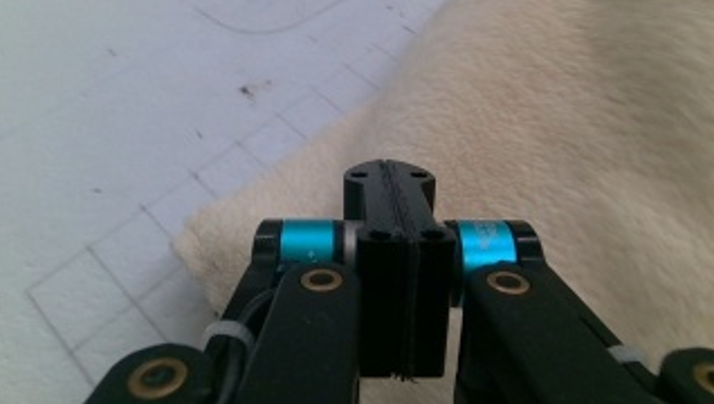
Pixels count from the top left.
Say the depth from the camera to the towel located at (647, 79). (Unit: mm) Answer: around 121 millimetres
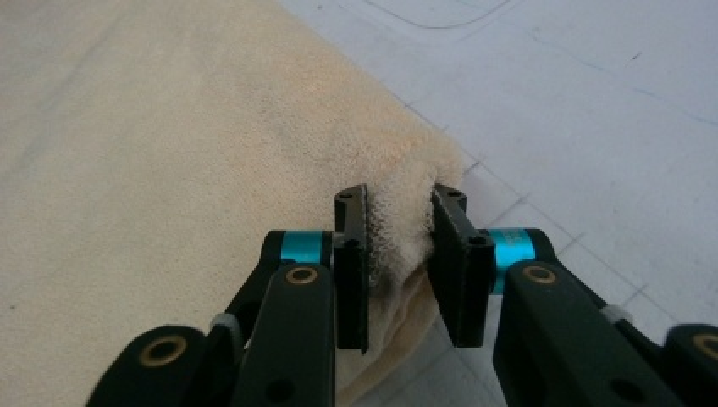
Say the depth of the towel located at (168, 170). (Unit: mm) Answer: around 156 millimetres
